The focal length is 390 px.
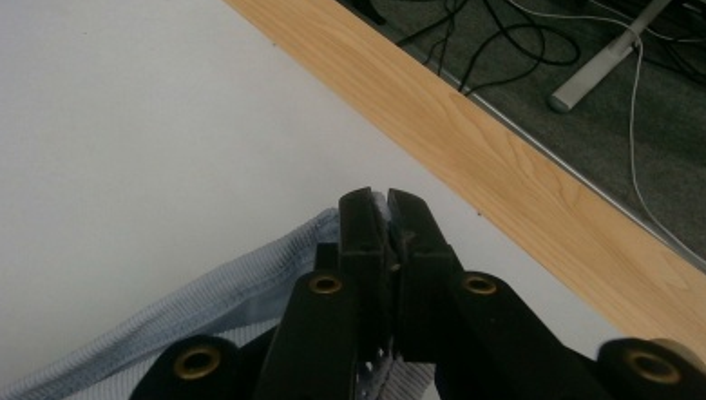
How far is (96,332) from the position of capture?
0.192 m

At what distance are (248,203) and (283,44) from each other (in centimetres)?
16.5

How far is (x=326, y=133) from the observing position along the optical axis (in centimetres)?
27.2

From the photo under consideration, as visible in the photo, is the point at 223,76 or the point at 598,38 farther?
the point at 598,38

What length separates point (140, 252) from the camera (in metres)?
0.214

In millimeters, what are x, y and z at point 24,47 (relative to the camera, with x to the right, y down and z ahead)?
(-232, -108, 268)

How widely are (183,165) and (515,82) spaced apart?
124.9 cm

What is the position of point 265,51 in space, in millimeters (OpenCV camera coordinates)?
(-68, -114, 299)

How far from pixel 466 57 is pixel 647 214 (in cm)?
69.6

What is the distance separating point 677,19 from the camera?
1493 mm

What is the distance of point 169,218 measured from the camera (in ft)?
0.743

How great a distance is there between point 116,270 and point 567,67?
1.490 metres

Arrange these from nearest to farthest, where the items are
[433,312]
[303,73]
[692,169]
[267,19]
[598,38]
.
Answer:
1. [433,312]
2. [303,73]
3. [267,19]
4. [692,169]
5. [598,38]

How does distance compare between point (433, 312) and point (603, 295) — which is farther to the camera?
point (603, 295)

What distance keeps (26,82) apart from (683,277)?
471mm

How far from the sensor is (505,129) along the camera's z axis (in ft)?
1.062

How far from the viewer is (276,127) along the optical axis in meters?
0.268

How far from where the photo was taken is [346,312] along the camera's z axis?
0.216 feet

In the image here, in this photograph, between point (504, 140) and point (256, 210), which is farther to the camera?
point (504, 140)

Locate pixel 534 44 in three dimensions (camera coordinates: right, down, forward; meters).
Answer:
(0.624, -0.536, 1.371)

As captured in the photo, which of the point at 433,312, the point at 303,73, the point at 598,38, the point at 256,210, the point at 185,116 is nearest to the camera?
the point at 433,312

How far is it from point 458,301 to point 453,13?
1.518 meters

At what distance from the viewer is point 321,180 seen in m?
0.253
